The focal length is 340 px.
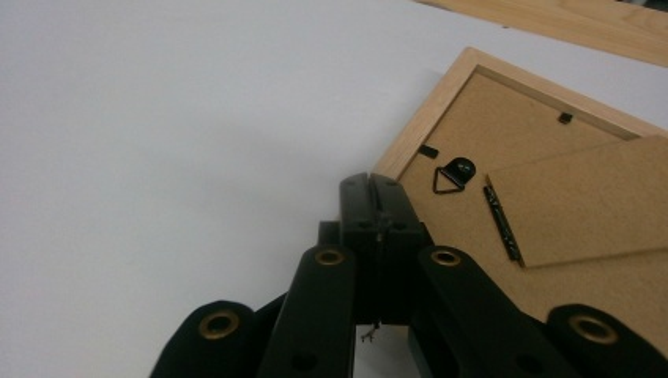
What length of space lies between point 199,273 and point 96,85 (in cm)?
12.2

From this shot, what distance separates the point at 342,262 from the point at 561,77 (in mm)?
193

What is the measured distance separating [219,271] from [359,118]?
0.097 metres

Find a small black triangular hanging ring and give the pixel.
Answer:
(456,175)

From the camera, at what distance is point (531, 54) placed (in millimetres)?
202

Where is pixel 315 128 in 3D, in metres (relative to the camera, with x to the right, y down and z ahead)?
(-0.009, -0.030, 0.169)

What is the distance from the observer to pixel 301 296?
61 millimetres

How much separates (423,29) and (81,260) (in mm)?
214

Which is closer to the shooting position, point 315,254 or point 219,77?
point 315,254

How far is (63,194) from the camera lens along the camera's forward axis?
0.485 feet

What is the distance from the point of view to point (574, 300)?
11.7 cm

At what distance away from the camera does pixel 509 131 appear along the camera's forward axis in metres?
0.168

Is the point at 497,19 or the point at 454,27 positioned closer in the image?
the point at 454,27

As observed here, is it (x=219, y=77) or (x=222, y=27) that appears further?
(x=222, y=27)

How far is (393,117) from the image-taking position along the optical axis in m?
0.174

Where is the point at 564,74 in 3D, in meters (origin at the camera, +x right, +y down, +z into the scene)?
(0.132, -0.065, 0.194)

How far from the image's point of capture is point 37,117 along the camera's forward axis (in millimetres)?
168

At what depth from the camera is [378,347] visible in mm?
102
